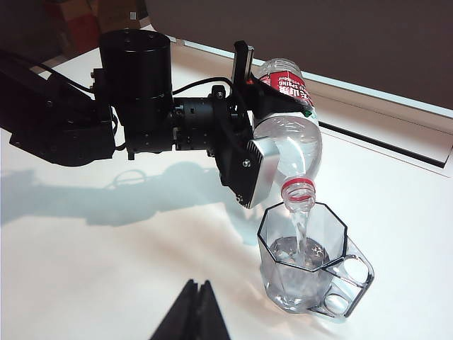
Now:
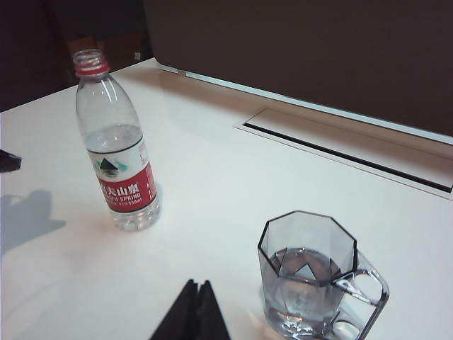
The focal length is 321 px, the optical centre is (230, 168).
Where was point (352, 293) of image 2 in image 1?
[340, 277]
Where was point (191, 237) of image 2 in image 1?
[196, 217]
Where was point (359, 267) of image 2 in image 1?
[348, 252]
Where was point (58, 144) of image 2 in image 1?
hidden
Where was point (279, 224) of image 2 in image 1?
[276, 213]
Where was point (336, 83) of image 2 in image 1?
[337, 55]
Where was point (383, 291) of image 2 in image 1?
[369, 273]
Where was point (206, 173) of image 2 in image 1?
hidden
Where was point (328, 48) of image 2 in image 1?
[329, 19]
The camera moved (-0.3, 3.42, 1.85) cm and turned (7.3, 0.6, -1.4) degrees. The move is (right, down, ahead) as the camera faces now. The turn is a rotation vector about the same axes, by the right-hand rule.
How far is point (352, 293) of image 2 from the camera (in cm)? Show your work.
In image 1: (340, 277)
Lens distortion: small
Without the rotation = (340, 277) rotated by (-7.3, -0.6, 1.4) degrees = (339, 327)
Parallax in y = 327 - 293 = 34 px
Pixels from centre = 327 - 168 = 159 px
Depth = (focal length * move down - pixels from centre * move ahead) / parallax = (321 * 3.42 - 159 * 1.85) / 34 = (1097.82 - 294.15) / 34 = 803.67 / 34 = 23.6 cm
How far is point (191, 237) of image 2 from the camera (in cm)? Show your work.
In image 1: (196, 217)
Lens distortion: small
Without the rotation = (196, 217) rotated by (-7.3, -0.6, 1.4) degrees = (190, 259)
Parallax in y = 259 - 237 = 22 px
Pixels from centre = 259 - 168 = 91 px
Depth = (focal length * move down - pixels from centre * move ahead) / parallax = (321 * 3.42 - 91 * 1.85) / 22 = (1097.82 - 168.35) / 22 = 929.47 / 22 = 42.2 cm
